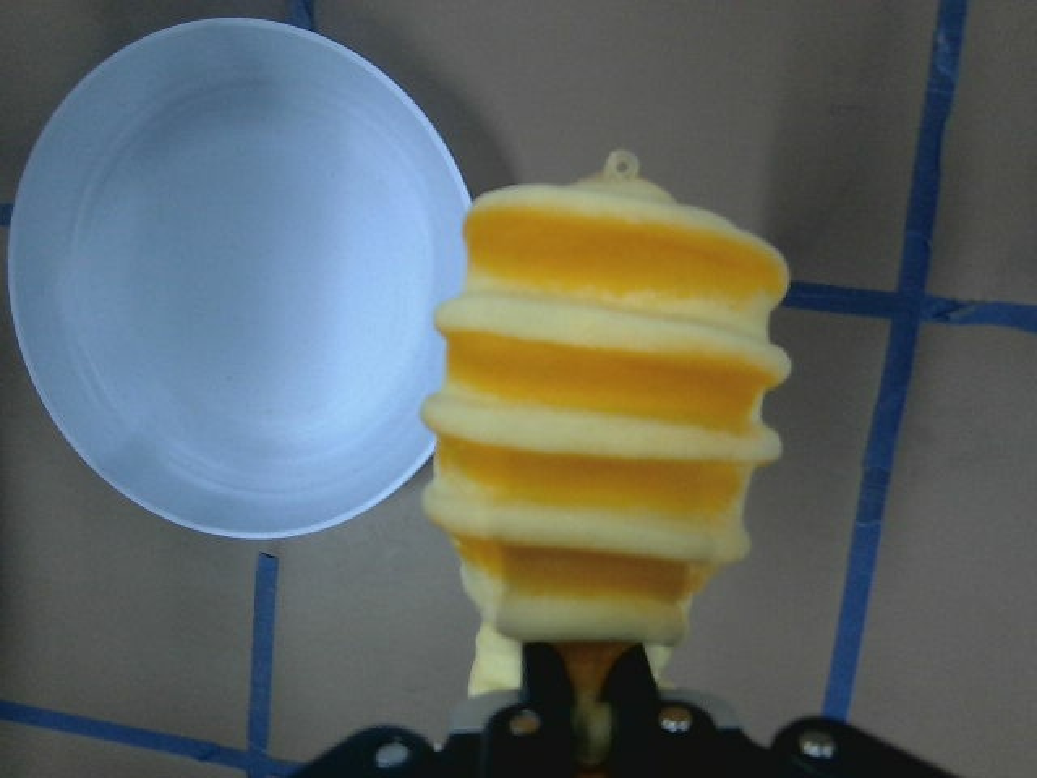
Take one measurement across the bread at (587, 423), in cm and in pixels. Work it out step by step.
Real size ≈ 6.0 cm
Edges: (426, 423), (765, 423)
Apparent size = 765 - 426 = 339 px
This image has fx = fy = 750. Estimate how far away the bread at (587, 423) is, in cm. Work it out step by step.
Depth = focal length × real size / apparent size = 750 × 6.0 / 339 = 13.3 cm
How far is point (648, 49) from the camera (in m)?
0.282
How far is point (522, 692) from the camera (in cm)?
12.7
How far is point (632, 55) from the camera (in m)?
0.283
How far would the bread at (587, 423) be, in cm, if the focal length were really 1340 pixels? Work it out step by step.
Depth = focal length × real size / apparent size = 1340 × 6.0 / 339 = 23.7 cm
